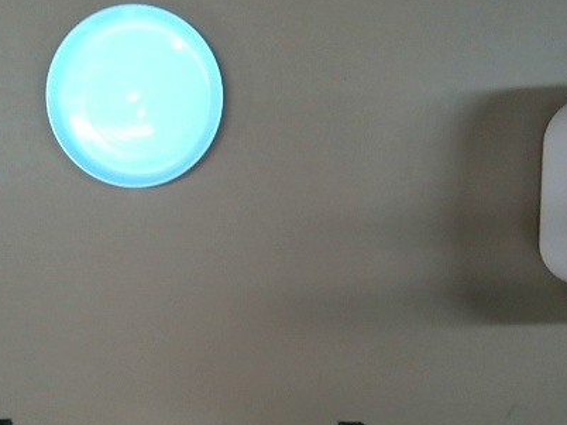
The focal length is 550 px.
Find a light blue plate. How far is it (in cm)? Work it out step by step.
Position in the image: (134, 92)
Endpoints: (134, 4), (134, 187)
Apparent span = 187 − 4 = 183 px
Physical span ≈ 18.6 cm
Depth = focal length × physical span / apparent span = 550 × 18.6 / 183 = 55.9 cm
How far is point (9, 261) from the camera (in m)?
0.61
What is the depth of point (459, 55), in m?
0.57
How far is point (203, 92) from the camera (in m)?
0.57
